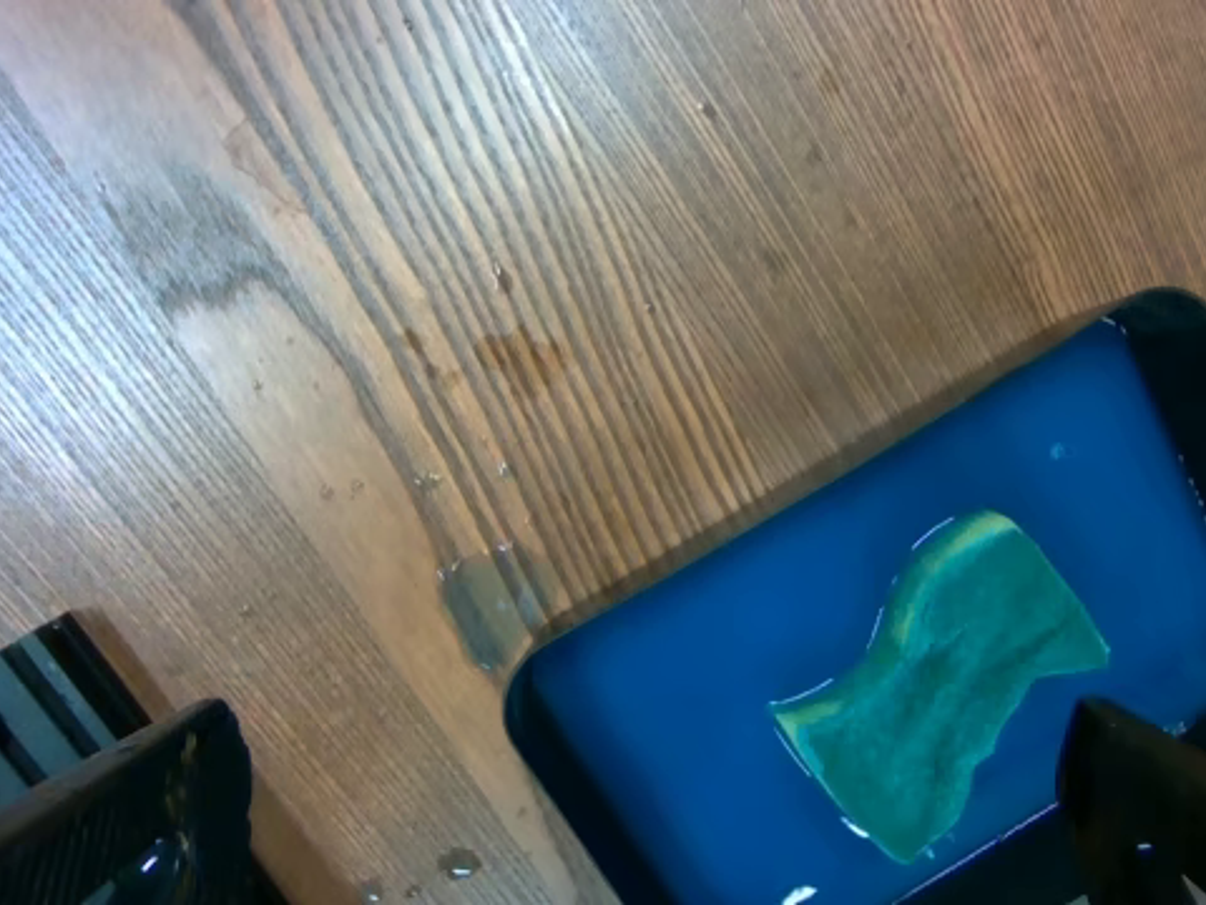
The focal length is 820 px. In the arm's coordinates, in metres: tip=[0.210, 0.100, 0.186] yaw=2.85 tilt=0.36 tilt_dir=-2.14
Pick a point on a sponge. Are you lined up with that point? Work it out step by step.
Sponge: pixel (986, 627)
Spot straight below the gripper: (593, 485)
Error right in the picture ~ 0.134 m
Error up in the picture ~ -0.045 m
Picture right, in the arm's axes = (cos(yaw), sin(yaw)) = (cos(2.85), sin(2.85)) = (-0.958, 0.287)
Picture up, in the arm's axes = (-sin(yaw), cos(yaw)) = (-0.287, -0.958)
Move = error right * picture right + error up * picture up = 0.134 * (-0.958, 0.287) + (-0.045) * (-0.287, -0.958) = (-0.115, 0.082) m
Goal = tip + move = (0.210, 0.100) + (-0.115, 0.082) = (0.095, 0.182) m
Distance to move = sqrt((-0.115)**2 + 0.082**2) = 0.141 m
Lined up (within 0.02 m)? 0.141 >= 0.02, so no
